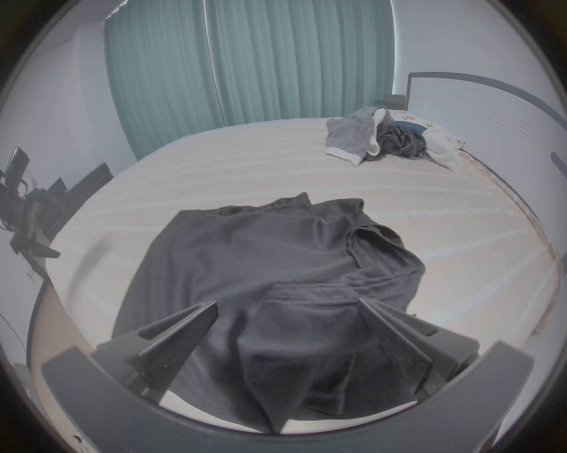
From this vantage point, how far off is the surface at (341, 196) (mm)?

241 millimetres from the camera.

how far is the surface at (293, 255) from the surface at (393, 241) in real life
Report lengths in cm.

Looks like 11.1 centimetres.

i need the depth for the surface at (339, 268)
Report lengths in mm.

The camera is 137 millimetres from the surface at (339, 268).

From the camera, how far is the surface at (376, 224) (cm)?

The surface at (376, 224) sits about 15.5 centimetres away.

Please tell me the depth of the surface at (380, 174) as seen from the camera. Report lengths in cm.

I'd say 28.9 centimetres.

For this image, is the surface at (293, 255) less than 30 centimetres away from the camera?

yes

